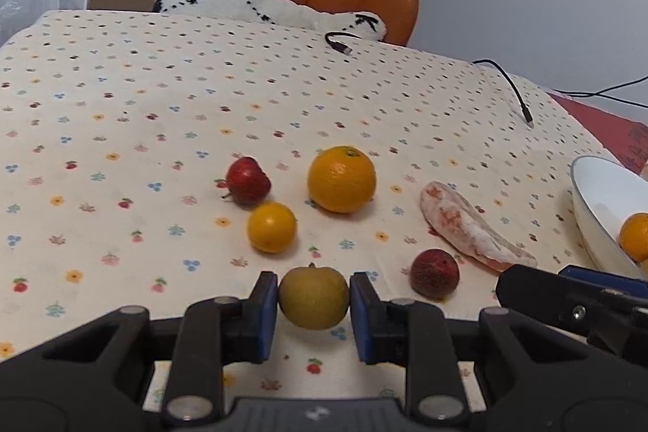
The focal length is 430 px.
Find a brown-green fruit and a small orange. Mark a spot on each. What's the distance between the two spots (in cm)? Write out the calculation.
Brown-green fruit: at (313, 294), depth ≈ 14.5 cm
Small orange: at (642, 234), depth ≈ 26.9 cm
Offset in the image plane ≈ 26.3 cm
Depth offset = 26.9 - 14.5 = 12.4 cm
Distance = √(offset in the image plane² + depth offset²) = √(26.3² + 12.4²) = 29.1 cm
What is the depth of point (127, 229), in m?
0.195
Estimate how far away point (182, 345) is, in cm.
7.9
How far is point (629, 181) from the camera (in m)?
0.346
